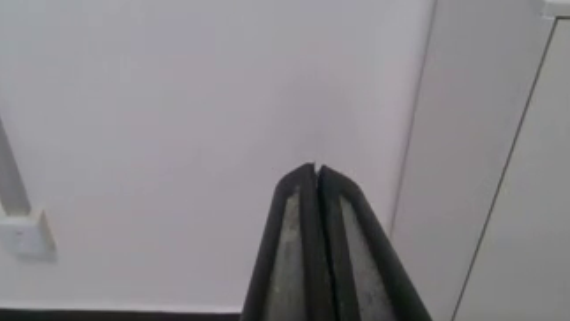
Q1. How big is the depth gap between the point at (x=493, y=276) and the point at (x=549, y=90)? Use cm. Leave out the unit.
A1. 10.7

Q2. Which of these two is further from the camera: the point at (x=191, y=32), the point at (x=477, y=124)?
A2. point at (x=191, y=32)

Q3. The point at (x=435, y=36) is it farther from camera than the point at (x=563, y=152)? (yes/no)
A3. yes

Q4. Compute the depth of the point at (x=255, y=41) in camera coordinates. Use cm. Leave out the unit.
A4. 61.9

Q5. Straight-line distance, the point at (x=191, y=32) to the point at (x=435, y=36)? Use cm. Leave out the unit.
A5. 24.9

